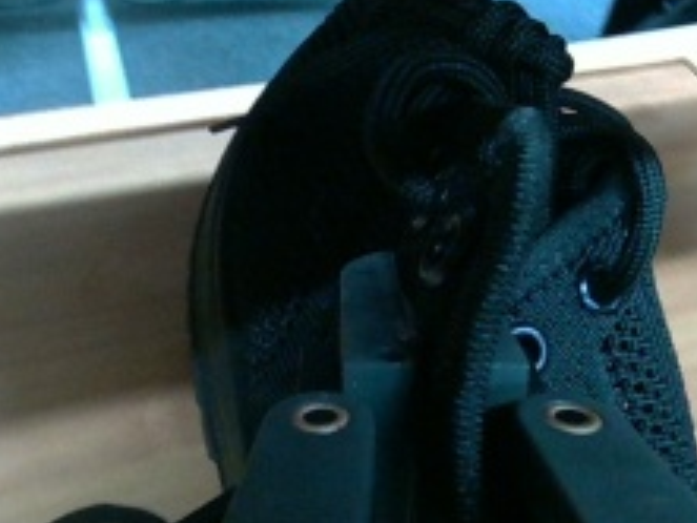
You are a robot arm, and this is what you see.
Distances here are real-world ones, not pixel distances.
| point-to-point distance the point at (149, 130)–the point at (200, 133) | 2.1 centimeters |
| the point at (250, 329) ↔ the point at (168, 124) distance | 17.9 centimeters |
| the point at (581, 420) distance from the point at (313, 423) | 2.9 centimeters |
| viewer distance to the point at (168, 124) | 28.6 centimeters |
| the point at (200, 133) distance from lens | 28.7 centimeters |
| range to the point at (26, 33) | 148.1 centimeters |
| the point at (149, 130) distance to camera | 28.3 centimeters |
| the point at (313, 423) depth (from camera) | 7.2 centimeters |
